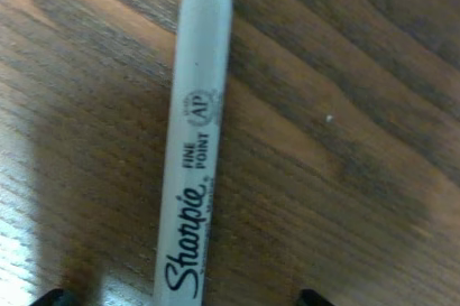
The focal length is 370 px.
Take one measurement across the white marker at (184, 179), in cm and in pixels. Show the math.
Physical size: about 1.1 cm
Endpoints: (164, 178), (213, 182)
Size in pixels = sqrt((213 - 164)^2 + (182 - 178)^2) = 49 px
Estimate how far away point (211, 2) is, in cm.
7.3
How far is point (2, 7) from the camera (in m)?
0.081
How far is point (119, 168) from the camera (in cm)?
8.9
